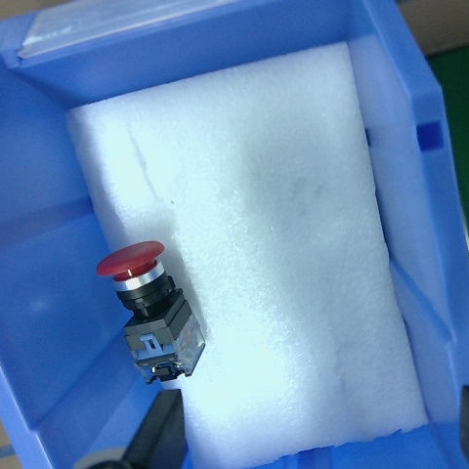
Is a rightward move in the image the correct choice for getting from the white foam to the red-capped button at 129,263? no
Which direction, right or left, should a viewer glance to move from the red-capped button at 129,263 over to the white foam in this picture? right
